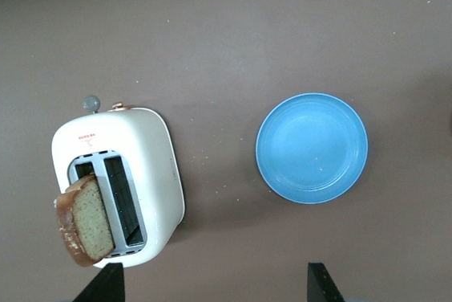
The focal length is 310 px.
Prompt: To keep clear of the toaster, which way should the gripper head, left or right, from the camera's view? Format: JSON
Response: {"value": "right"}

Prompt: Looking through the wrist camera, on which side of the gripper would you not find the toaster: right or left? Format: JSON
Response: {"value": "right"}

